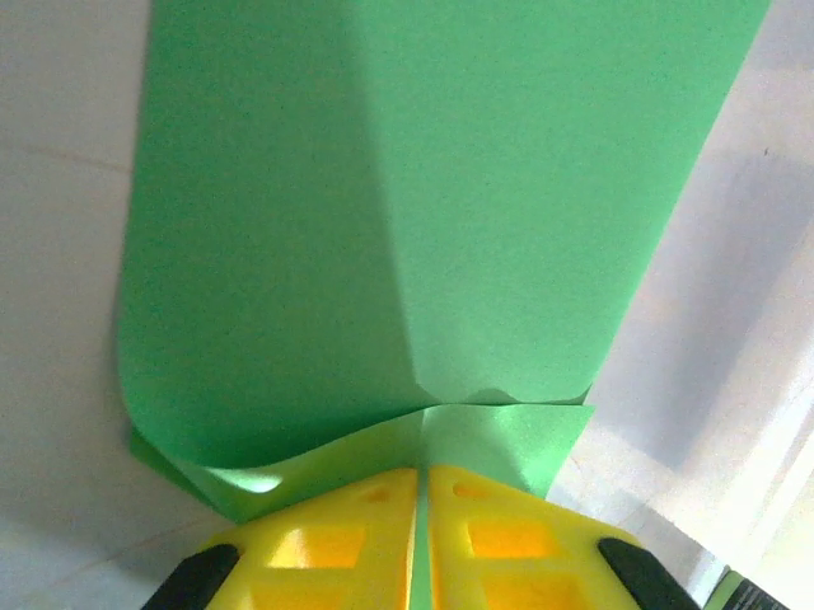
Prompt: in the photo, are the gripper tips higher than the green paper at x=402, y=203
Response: no

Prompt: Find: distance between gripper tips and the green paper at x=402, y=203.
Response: 5.5 cm

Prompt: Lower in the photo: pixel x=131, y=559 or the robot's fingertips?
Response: pixel x=131, y=559

